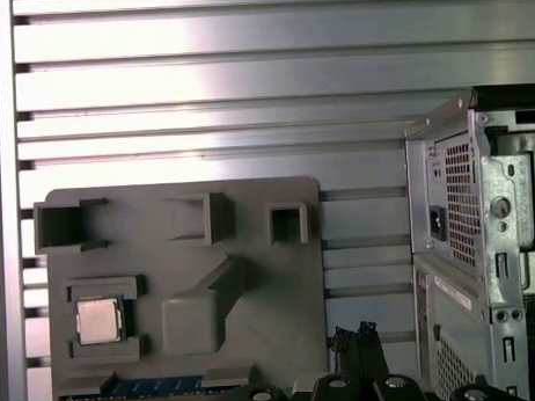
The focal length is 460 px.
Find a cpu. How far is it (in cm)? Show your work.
Pixel: (101, 321)
Opposite edges: (77, 323), (122, 319)
Span in the image = sqrt((122 - 77)**2 + (323 - 319)**2) = 45 px
Real span ~ 3.4 cm
Distance from the camera = focal length * real span / span in the image = 460 * 3.4 / 45 = 34.8 cm
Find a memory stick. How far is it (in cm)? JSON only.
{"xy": [136, 388], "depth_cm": 34.8}
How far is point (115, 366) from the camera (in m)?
0.361
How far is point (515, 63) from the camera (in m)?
0.390
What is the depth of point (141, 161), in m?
0.375
